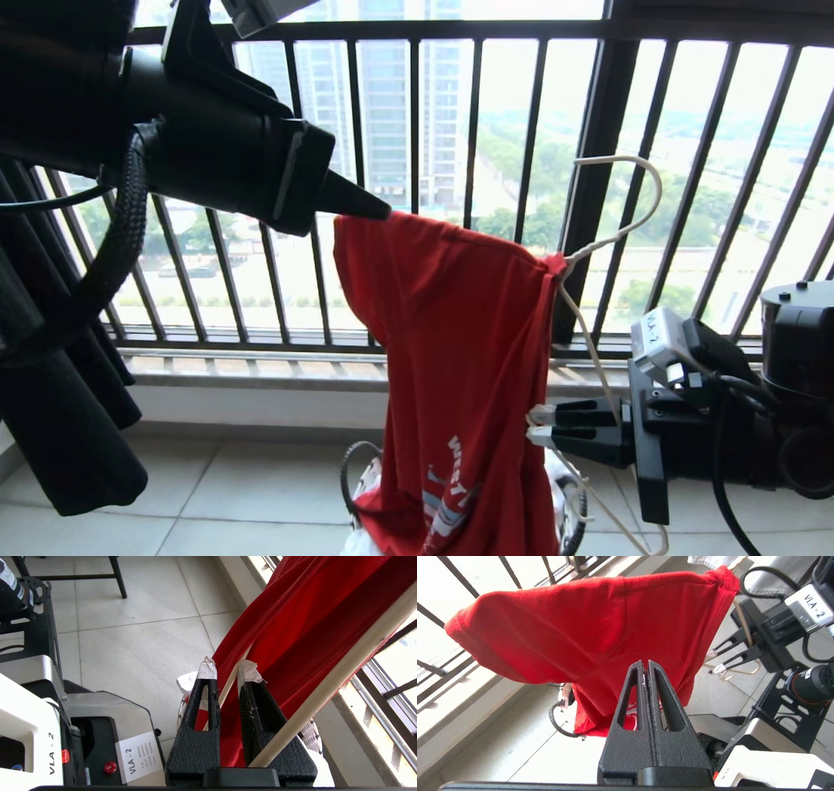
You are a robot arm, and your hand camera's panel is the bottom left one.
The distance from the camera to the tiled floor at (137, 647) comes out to 1.019 m.
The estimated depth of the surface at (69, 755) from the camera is 0.339 m.
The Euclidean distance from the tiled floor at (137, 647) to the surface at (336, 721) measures 0.903 m.
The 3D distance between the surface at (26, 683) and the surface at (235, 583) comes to 1.150 m.
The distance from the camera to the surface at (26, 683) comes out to 0.354 m.
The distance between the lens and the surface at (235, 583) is 1.250 m.
